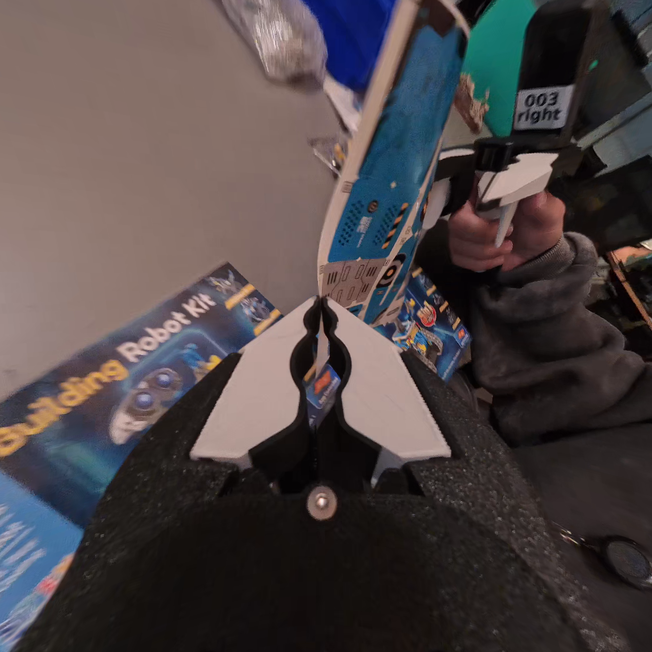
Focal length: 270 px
In this photo, of the surface at 127,472 and the surface at 137,380, the one closer to the camera is the surface at 127,472.
The distance between the lens and the surface at 480,51 is 102 cm.
In camera coordinates, the surface at 392,289 has a depth of 20 cm.
Looking through the camera, the surface at 183,451 is about 6 cm away.
The surface at 424,80 and the surface at 183,451 sit about 15 cm from each other.
As the crow flies, the surface at 137,380 to the surface at 638,466 is 40 cm.
